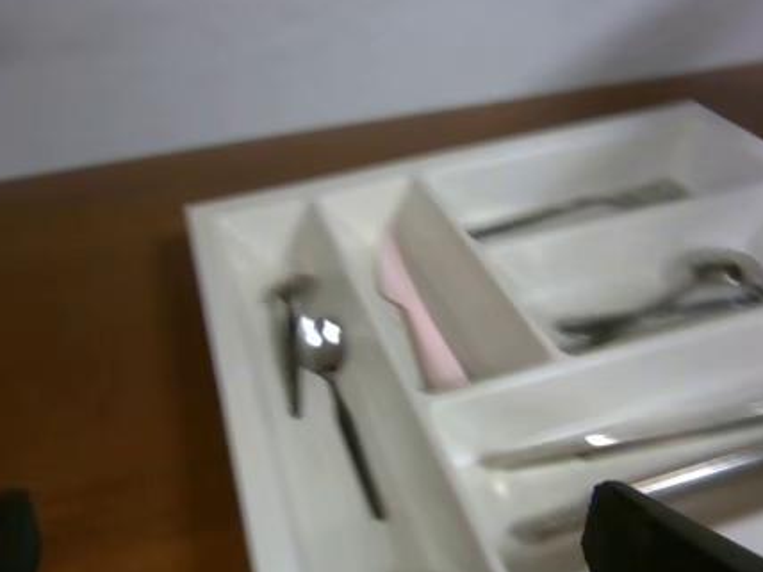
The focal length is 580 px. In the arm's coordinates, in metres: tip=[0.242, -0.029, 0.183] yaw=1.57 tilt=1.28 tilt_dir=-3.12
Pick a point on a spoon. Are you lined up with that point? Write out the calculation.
Spoon: pixel (319, 330)
Where the gripper would land if lowered straight down: below the picture
Gap right in the picture ≈ -0.009 m
Gap up in the picture ≈ 0.209 m
Picture right, in the arm's axes = (cos(yaw), sin(yaw)) = (cos(1.57), sin(1.57)) = (0.001, 1.000)
Picture up, in the arm's axes = (-sin(yaw), cos(yaw)) = (-1.000, 0.001)
Move = gap right * picture right + gap up * picture up = -0.009 * (0.001, 1.000) + 0.209 * (-1.000, 0.001) = (-0.209, -0.009) m
New position = tip + move = (0.242, -0.029) + (-0.209, -0.009) = (0.033, -0.038) m
Distance to move = sqrt((-0.209)^2 + (-0.009)^2) = 0.209 m
Lined up (within 0.02 m)? 0.209 >= 0.02, so no
